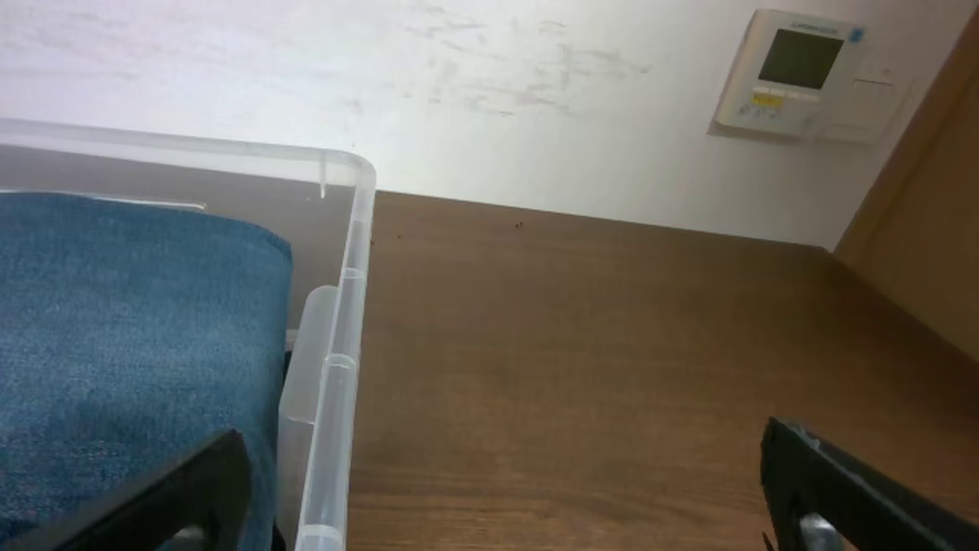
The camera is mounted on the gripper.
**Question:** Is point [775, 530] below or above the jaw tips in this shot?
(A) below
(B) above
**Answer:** A

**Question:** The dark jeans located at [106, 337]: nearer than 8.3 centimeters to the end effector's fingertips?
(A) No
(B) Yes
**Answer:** A

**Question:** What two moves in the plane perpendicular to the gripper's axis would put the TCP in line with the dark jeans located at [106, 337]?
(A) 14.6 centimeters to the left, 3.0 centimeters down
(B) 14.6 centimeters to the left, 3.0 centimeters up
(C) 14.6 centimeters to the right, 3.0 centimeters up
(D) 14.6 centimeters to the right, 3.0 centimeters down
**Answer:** A

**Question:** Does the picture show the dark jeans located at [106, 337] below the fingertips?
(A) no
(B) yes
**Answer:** A

